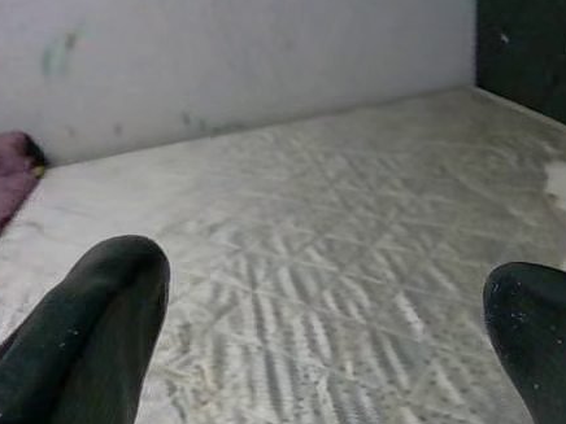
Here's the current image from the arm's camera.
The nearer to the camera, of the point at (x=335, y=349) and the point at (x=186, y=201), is the point at (x=335, y=349).
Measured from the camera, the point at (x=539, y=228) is 0.841 m away.
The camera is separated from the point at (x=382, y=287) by 0.762 m.
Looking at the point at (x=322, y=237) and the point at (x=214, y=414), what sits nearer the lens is the point at (x=214, y=414).
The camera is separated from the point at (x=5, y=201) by 1.196 m.
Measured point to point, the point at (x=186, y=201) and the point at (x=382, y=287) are 0.518 m apart.
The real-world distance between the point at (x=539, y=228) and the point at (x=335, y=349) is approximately 0.421 m.
